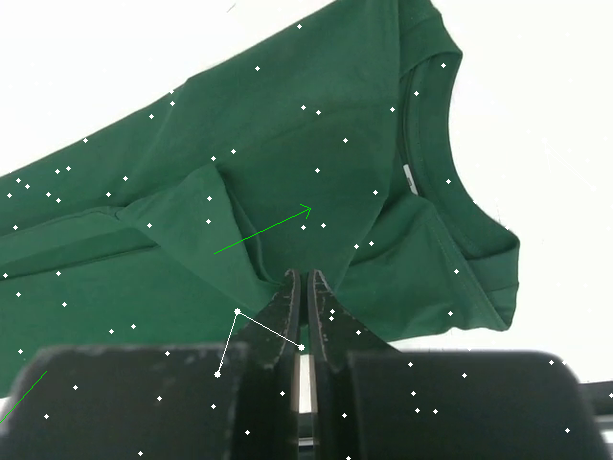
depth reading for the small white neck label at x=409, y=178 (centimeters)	27.0
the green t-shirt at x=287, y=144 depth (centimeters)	28.3
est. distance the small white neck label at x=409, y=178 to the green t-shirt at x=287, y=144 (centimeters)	9.5
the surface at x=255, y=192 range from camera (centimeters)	30.3
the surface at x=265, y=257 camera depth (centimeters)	30.5
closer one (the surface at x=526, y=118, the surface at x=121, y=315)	surface at x=526, y=118
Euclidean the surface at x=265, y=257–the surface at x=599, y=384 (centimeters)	26.8
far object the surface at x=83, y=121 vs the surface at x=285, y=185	surface at x=83, y=121
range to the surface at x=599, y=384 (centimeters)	26.9
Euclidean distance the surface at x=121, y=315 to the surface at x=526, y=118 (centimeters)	40.1
